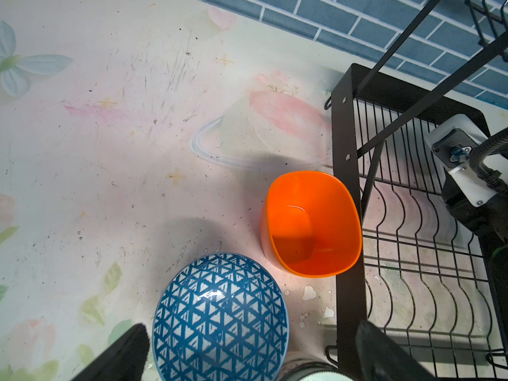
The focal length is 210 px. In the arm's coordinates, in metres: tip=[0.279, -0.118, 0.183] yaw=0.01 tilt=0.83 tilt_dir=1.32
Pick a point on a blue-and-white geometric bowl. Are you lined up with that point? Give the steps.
Blue-and-white geometric bowl: pixel (221, 330)
Where the gripper would land if it went straight down: (213, 299)
Gap right in the image ≈ 0.009 m
Gap up in the image ≈ -0.028 m
Image right, in the arm's axes = (cos(yaw), sin(yaw)) = (cos(0.01), sin(0.01)) = (1.000, 0.010)
Image up, in the arm's axes = (-sin(yaw), cos(yaw)) = (-0.010, 1.000)
Move = gap right × image right + gap up × image up = 0.009 × (1.000, 0.010) + (-0.028) × (-0.010, 1.000) = (0.009, -0.028) m
Goal = tip + move = (0.279, -0.118) + (0.009, -0.028) = (0.288, -0.146) m
Distance to move = √(0.009² + (-0.028)²) = 0.029 m
Lined up (within 0.02 m)? 0.029 ≥ 0.02, so no
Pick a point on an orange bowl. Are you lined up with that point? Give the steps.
Orange bowl: pixel (310, 221)
Where the gripper would land if it went straight down: (213, 299)
Gap right in the image ≈ 0.140 m
Gap up in the image ≈ 0.095 m
Image right, in the arm's axes = (cos(yaw), sin(yaw)) = (cos(0.01), sin(0.01)) = (1.000, 0.010)
Image up, in the arm's axes = (-sin(yaw), cos(yaw)) = (-0.010, 1.000)
Move = gap right × image right + gap up × image up = 0.140 × (1.000, 0.010) + 0.095 × (-0.010, 1.000) = (0.139, 0.096) m
Goal = tip + move = (0.279, -0.118) + (0.139, 0.096) = (0.418, -0.022) m
Distance to move = √(0.139² + 0.096²) = 0.169 m
Lined up (within 0.02 m)? 0.169 ≥ 0.02, so no
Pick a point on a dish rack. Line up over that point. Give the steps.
Dish rack: pixel (420, 284)
Where the gripper would land if it went straight down: (213, 299)
Gap right in the image ≈ 0.312 m
Gap up in the image ≈ 0.011 m
Image right, in the arm's axes = (cos(yaw), sin(yaw)) = (cos(0.01), sin(0.01)) = (1.000, 0.010)
Image up, in the arm's axes = (-sin(yaw), cos(yaw)) = (-0.010, 1.000)
Move = gap right × image right + gap up × image up = 0.312 × (1.000, 0.010) + 0.011 × (-0.010, 1.000) = (0.312, 0.014) m
Goal = tip + move = (0.279, -0.118) + (0.312, 0.014) = (0.591, -0.104) m
Distance to move = √(0.312² + 0.014²) = 0.312 m
Lined up already (within 0.02 m)? 0.312 ≥ 0.02, so no
